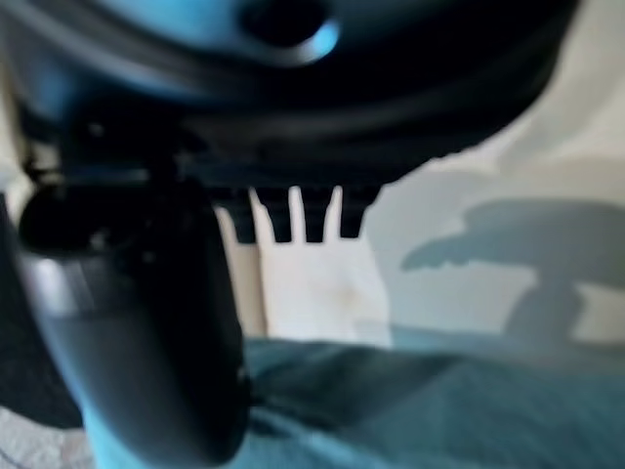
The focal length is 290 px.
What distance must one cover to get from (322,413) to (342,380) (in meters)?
0.02

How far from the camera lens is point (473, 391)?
0.376 feet

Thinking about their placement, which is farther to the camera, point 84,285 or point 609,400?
point 609,400

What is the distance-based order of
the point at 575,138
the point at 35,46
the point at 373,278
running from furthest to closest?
the point at 373,278 → the point at 575,138 → the point at 35,46

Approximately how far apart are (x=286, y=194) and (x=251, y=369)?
0.233 feet

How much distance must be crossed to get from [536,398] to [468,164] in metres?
0.22

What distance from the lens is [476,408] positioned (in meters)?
0.11

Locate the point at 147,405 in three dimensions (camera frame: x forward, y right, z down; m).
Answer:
(0.060, -0.034, 0.033)

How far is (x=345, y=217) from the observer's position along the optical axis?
0.460 ft

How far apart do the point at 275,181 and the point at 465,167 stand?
258 millimetres

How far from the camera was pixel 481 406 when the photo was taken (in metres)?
0.11

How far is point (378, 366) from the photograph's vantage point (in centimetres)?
12.4

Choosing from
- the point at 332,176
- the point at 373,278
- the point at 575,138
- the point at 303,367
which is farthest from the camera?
the point at 373,278

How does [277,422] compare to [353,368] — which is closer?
[277,422]

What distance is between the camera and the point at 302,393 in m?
0.10

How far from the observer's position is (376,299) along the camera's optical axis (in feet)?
1.23

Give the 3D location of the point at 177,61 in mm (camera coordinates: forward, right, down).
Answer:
(42, -19, -26)

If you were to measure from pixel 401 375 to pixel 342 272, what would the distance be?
10.55 inches

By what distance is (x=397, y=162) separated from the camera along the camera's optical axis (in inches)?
2.68

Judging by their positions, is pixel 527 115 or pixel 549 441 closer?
pixel 549 441

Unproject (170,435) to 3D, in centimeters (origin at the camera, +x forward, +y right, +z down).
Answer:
(6.5, -3.1, 4.2)

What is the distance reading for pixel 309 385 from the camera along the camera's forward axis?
0.10 m
